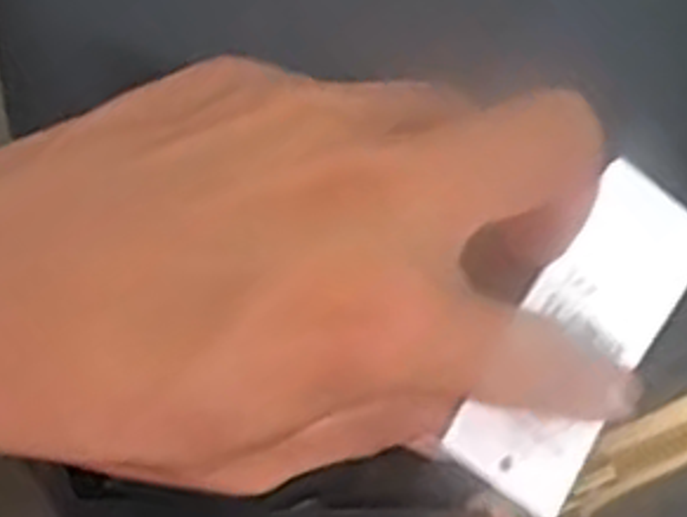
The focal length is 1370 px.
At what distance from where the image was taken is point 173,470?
266mm

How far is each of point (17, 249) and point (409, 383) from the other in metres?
0.077

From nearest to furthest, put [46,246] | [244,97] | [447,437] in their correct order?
1. [46,246]
2. [244,97]
3. [447,437]

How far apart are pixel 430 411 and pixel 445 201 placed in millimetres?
61

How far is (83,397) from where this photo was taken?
247 millimetres

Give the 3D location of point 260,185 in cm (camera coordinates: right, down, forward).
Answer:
(-1.5, -1.4, 25.5)

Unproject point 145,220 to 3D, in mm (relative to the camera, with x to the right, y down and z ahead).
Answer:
(-36, -7, 247)

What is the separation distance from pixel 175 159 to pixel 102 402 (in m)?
0.047

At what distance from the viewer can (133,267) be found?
0.243 m

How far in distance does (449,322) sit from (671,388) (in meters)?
0.090

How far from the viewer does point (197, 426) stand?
0.837 ft

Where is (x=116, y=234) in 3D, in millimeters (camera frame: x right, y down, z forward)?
(-41, -4, 245)

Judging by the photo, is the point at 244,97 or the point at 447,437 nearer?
the point at 244,97

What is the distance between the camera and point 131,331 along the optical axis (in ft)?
0.801

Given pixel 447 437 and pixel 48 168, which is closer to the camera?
pixel 48 168

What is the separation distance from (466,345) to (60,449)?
7.9 cm

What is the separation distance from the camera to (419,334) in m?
0.253

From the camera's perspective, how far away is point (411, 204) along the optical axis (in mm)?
261

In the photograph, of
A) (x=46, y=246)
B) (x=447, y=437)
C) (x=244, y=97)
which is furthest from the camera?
(x=447, y=437)

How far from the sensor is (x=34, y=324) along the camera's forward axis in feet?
0.792

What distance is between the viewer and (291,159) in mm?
258

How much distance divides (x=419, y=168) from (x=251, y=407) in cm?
5.6
